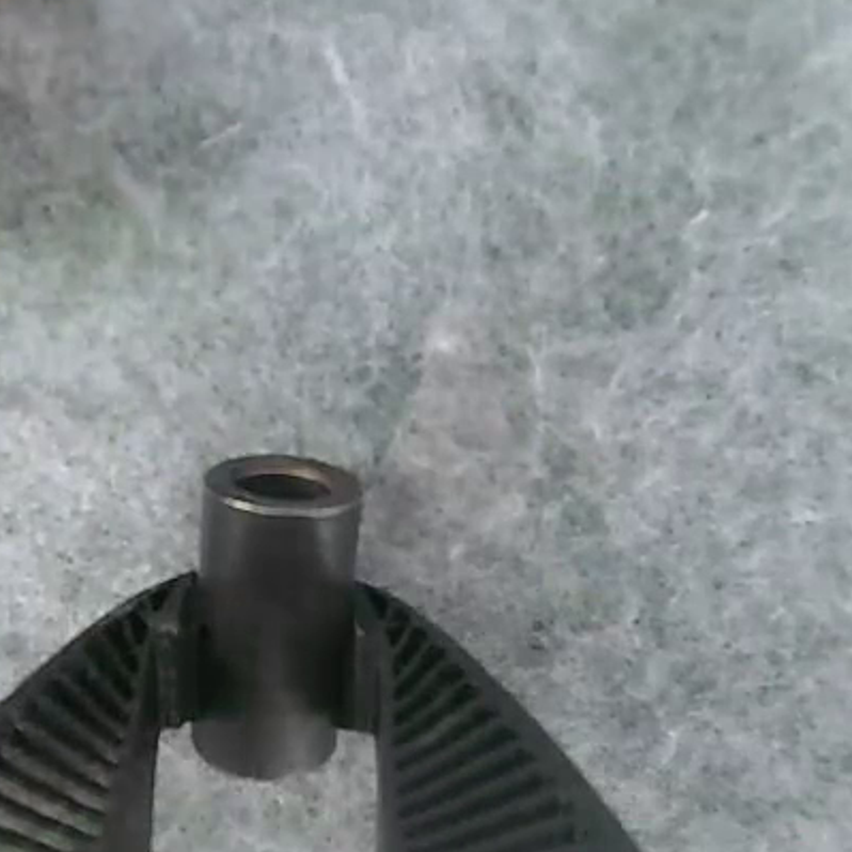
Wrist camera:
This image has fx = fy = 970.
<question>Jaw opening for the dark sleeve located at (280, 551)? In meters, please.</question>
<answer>about 0.019 m</answer>
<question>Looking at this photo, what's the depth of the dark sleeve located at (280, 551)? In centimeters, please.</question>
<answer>about 10.7 cm</answer>
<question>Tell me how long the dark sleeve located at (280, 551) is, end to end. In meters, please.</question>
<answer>about 0.039 m</answer>
